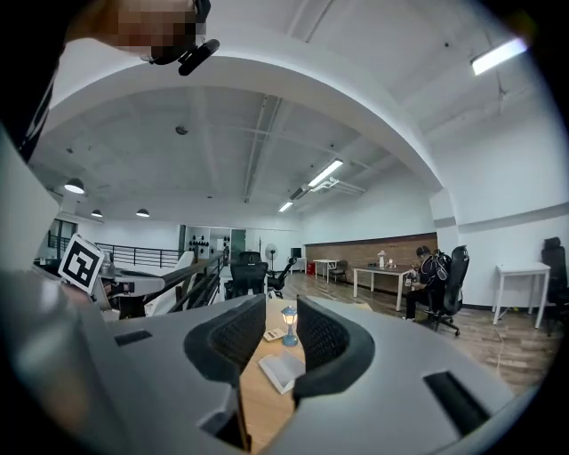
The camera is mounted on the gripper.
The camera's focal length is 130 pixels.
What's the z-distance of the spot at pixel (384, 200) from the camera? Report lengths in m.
~2.82 meters

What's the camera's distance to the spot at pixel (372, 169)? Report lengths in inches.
~106 inches

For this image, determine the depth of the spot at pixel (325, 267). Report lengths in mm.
~4686 millimeters

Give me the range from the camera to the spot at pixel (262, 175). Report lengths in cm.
~380 centimeters

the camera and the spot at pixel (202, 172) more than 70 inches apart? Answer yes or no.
Yes

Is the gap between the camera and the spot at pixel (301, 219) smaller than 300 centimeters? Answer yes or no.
No

